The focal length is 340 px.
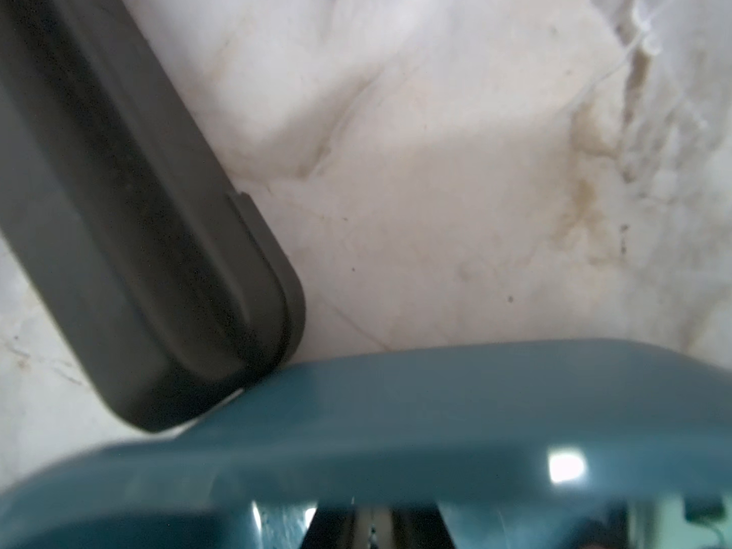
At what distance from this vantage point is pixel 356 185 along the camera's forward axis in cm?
9.4

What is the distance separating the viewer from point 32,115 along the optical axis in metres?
0.064

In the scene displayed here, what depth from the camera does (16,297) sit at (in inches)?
4.60

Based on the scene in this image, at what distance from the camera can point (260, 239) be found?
0.092 metres

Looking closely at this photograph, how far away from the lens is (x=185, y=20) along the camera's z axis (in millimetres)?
98

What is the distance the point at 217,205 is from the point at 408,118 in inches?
2.08

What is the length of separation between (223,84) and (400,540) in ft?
0.379

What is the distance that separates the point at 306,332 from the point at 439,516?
2.14 inches

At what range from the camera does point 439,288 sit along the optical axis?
0.092 m

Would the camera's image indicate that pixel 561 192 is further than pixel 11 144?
Yes

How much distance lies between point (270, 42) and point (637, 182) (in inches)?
3.96

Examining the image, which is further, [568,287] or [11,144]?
[568,287]

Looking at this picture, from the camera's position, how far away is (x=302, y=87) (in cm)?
9.4

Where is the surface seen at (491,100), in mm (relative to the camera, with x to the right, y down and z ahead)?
(32, -41, 86)

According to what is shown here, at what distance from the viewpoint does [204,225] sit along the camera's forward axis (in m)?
0.075

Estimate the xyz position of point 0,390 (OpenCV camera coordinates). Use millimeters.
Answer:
(-128, 38, 122)

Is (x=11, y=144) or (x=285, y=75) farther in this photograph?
(x=285, y=75)

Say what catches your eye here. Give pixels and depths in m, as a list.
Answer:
- pale clothespin (363, 534): 0.079 m
